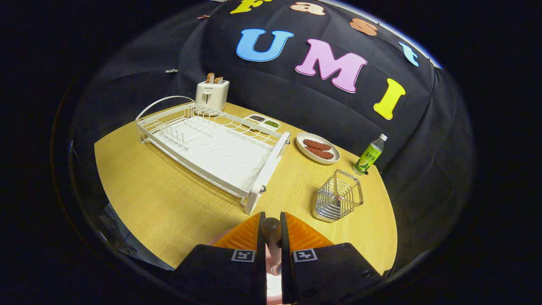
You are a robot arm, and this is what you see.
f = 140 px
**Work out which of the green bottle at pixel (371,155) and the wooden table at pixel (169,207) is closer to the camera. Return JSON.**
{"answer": "wooden table"}

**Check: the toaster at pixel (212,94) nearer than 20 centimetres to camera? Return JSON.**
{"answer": false}

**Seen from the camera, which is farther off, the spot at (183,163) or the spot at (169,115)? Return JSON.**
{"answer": "spot at (169,115)"}

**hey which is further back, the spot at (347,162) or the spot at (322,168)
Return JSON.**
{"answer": "spot at (347,162)"}

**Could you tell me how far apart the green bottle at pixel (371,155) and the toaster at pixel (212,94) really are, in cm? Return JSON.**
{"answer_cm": 68.0}

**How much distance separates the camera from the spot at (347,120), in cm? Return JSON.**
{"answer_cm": 68.2}

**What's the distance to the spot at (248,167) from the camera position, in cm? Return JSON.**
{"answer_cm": 33.9}

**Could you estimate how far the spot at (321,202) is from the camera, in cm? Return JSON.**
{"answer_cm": 27.4}

